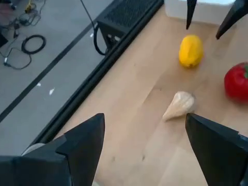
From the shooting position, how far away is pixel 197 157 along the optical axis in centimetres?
9.1

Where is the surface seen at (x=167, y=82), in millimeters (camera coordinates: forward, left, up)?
(345, -91, 22)

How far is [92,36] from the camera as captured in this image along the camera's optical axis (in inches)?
67.65

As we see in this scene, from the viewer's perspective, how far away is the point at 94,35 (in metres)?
1.296

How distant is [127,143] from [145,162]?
4.6 centimetres

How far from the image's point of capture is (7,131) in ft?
4.430

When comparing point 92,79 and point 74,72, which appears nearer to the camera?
point 92,79

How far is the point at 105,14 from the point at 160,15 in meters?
0.578

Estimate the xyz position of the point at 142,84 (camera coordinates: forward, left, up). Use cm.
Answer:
(35.4, -3.8, 1.7)

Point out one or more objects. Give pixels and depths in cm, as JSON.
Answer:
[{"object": "small garlic clove", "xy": [180, 105], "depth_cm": 28.4}, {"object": "red tomato", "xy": [247, 81], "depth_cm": 25.3}]

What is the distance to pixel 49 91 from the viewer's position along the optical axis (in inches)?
57.76

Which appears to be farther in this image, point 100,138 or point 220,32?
point 220,32

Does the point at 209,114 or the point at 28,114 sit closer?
the point at 209,114

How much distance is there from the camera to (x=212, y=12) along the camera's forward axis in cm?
37.6

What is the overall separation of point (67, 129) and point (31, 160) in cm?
31.0

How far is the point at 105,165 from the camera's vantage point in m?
0.287

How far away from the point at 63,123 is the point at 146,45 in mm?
260

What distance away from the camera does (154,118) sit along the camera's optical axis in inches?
12.27
